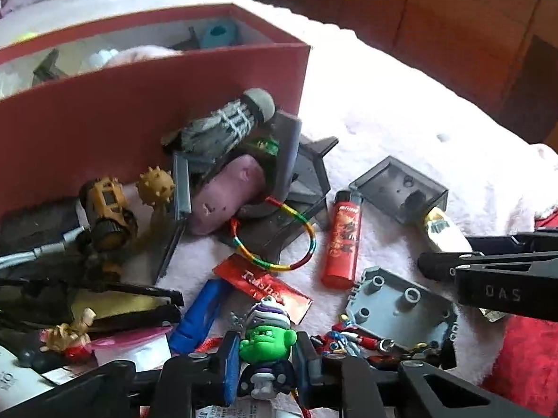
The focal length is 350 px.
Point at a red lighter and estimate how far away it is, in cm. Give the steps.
Location: (342, 240)
Endpoints: (328, 237), (359, 241)
Size in the image = sqrt((359 - 328)**2 + (241 - 237)**2) = 31 px
Actual size ~ 2.0 cm
Depth = focal length * actual size / size in the image = 350 * 2.0 / 31 = 22.6 cm
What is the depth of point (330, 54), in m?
0.471
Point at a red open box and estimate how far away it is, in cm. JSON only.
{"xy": [119, 122], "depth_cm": 20.4}
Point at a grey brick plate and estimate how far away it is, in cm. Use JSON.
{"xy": [398, 306], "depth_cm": 19.9}
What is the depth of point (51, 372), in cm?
13.7
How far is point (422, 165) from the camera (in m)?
0.299
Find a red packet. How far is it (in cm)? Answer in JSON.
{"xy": [266, 287], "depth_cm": 19.2}
